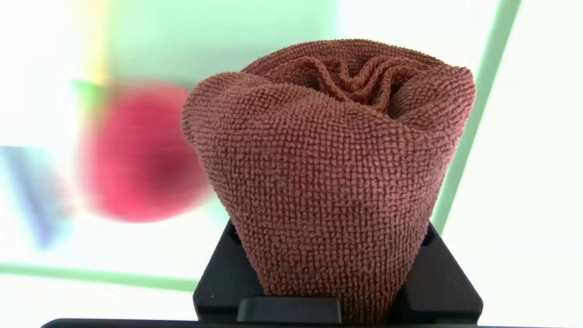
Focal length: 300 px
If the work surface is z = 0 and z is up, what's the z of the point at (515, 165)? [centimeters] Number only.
0.0
